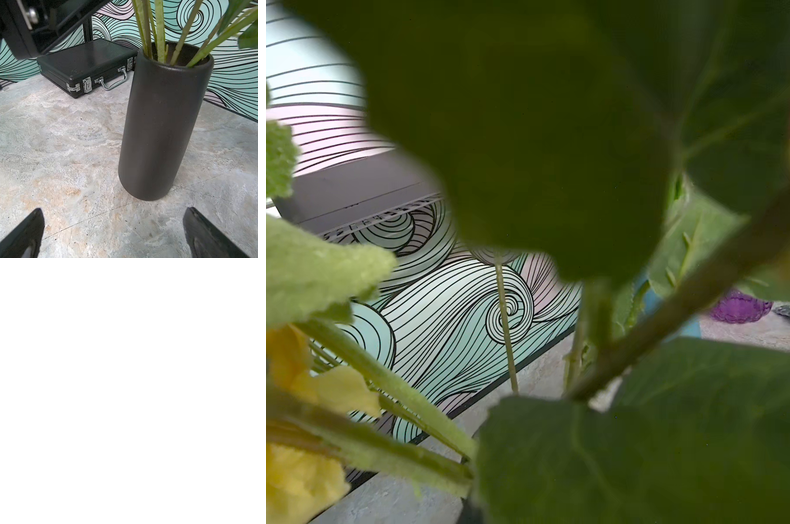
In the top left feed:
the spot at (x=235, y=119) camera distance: 45.5 cm.
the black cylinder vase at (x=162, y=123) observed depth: 17.5 cm.
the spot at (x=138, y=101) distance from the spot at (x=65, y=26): 10.5 cm.
